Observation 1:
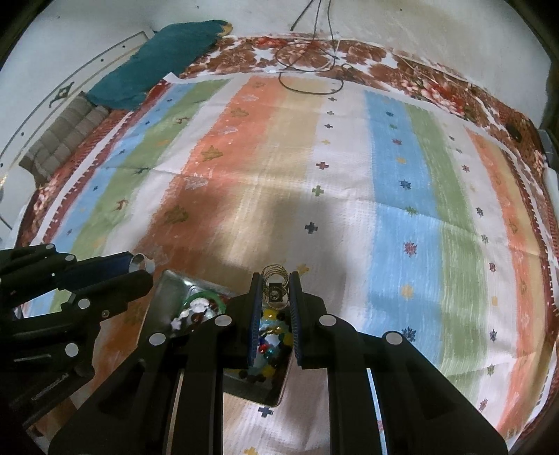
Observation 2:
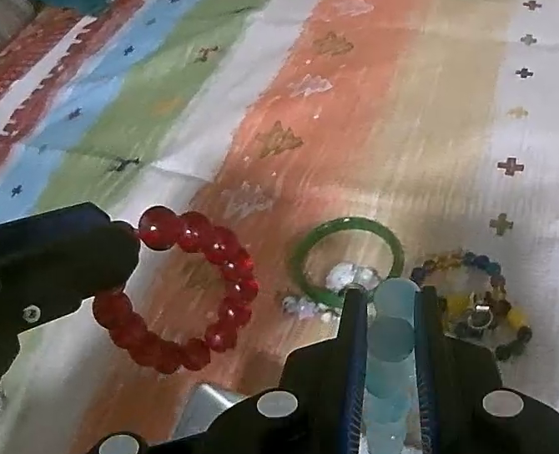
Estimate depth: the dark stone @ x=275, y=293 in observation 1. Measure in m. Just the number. 0.121
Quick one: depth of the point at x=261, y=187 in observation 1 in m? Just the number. 0.308
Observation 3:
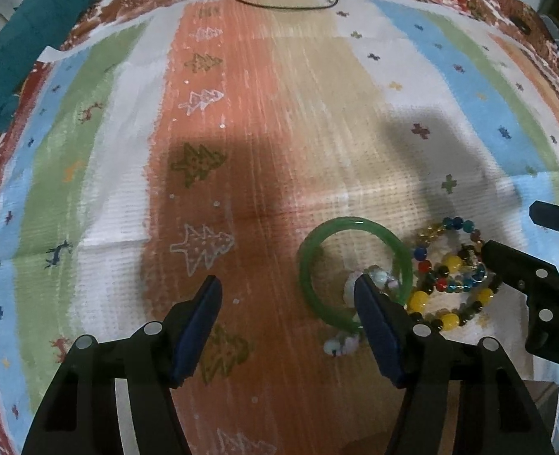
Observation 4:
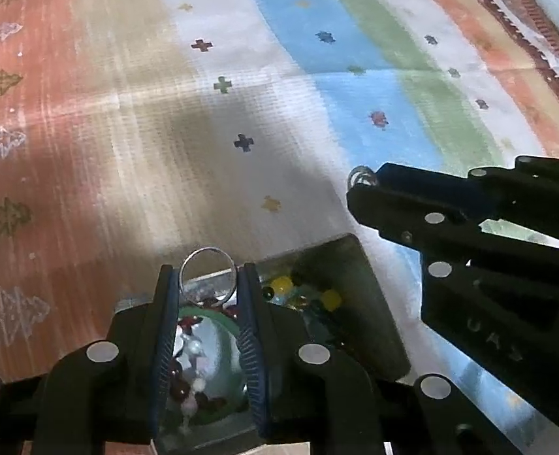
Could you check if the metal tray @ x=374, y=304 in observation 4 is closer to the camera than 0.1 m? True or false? false
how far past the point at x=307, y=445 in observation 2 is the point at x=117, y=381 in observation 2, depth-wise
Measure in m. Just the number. 0.253
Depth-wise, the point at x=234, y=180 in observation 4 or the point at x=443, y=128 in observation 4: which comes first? point at x=234, y=180 in observation 4
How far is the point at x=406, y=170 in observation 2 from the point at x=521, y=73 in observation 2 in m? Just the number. 0.151
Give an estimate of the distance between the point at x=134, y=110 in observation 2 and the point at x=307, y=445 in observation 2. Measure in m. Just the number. 0.486
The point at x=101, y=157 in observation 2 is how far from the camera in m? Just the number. 0.478
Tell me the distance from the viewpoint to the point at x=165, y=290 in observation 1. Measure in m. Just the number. 0.189
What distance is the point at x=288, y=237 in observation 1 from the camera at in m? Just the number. 0.269
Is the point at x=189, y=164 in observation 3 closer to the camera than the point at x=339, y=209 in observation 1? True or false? true
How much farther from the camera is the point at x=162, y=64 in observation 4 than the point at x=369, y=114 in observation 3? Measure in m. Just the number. 0.123
